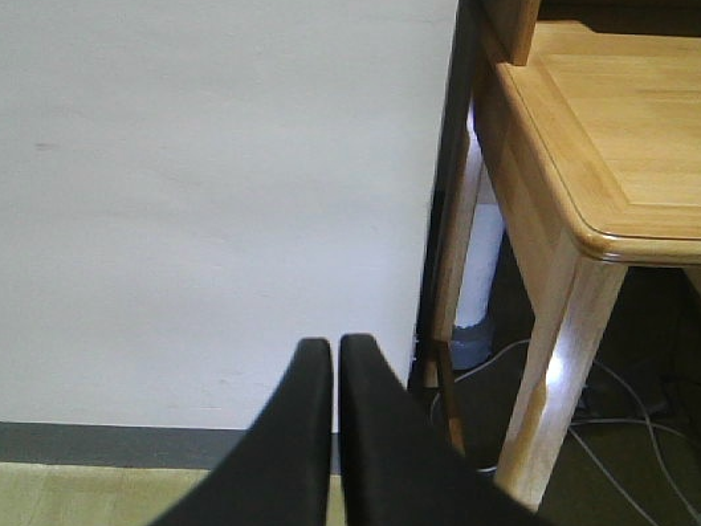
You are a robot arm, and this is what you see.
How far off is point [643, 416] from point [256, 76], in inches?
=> 40 in
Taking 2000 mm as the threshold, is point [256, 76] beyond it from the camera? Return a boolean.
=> false
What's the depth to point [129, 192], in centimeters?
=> 79 cm
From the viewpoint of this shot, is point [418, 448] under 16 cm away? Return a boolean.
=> true
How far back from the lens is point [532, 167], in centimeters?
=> 59 cm
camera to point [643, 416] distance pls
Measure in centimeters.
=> 129 cm
